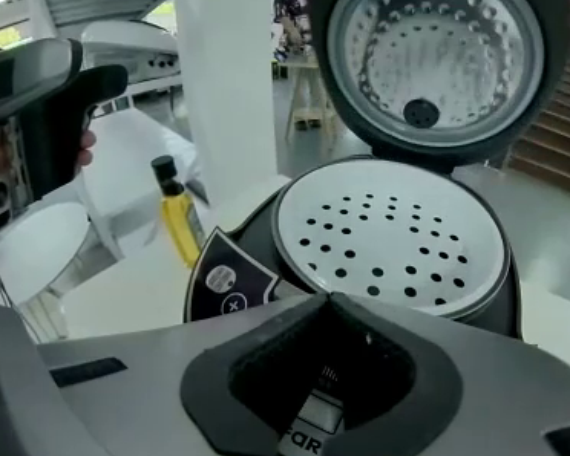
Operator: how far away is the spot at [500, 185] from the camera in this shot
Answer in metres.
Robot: 1.336 metres
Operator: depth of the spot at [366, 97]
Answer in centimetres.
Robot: 26.9 centimetres
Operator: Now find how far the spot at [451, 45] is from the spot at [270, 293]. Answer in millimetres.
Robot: 327 millimetres
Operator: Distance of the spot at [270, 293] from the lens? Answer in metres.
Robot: 0.129 metres
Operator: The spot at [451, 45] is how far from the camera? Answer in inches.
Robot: 6.9 inches
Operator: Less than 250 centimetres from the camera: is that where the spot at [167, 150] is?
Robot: yes
